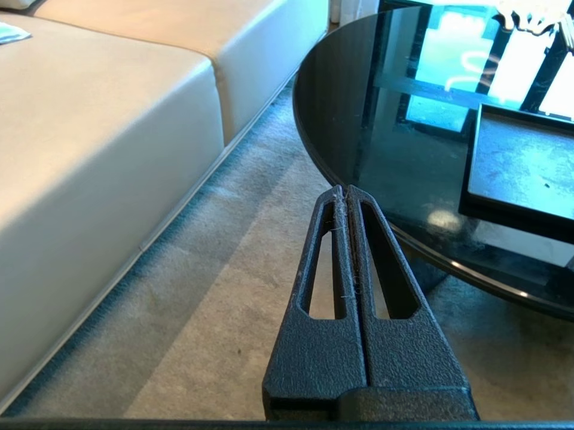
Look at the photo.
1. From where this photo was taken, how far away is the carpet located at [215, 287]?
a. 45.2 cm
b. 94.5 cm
b. 94.5 cm
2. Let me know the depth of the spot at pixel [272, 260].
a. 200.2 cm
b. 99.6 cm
b. 99.6 cm
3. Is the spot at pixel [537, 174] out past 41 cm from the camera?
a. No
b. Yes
b. Yes
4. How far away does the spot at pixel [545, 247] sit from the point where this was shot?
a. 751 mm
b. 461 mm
b. 461 mm
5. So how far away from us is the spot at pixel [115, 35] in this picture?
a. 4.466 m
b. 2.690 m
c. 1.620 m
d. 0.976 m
d. 0.976 m
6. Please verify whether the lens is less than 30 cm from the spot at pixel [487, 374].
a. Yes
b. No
b. No
